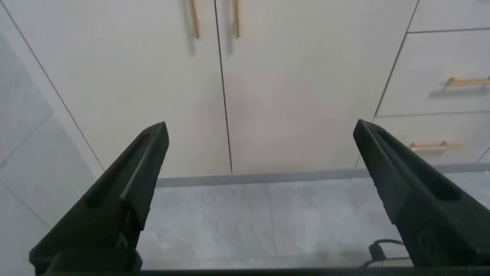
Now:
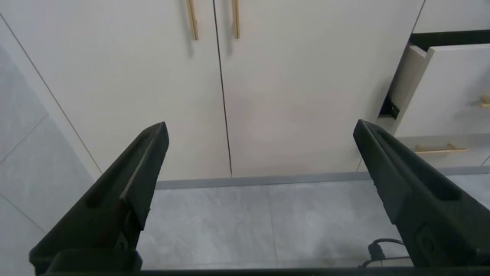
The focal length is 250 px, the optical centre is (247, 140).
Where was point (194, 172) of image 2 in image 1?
[195, 170]
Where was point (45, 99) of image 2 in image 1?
[50, 97]
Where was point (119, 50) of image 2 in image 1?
[123, 49]
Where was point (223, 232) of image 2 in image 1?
[224, 229]
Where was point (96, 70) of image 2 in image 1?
[99, 68]
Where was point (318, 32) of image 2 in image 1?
[316, 31]
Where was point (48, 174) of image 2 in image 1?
[52, 171]
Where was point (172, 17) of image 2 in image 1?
[174, 17]
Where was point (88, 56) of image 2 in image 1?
[92, 55]
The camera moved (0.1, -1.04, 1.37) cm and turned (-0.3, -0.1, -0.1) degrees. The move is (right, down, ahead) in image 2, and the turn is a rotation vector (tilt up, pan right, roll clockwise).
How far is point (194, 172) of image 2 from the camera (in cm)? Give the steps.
In image 1: (195, 170)
Lens distortion: small
Corrected for the turn = (195, 170) rotated by (0.3, 0.1, 0.1) degrees = (195, 169)
Shift in y = 169 - 172 = -3 px, too small to triangulate
Depth by eye ≈ 77.9 cm
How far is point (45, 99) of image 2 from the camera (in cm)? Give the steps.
In image 1: (50, 97)
Lens distortion: too large to triangulate
Depth by eye ≈ 57.5 cm
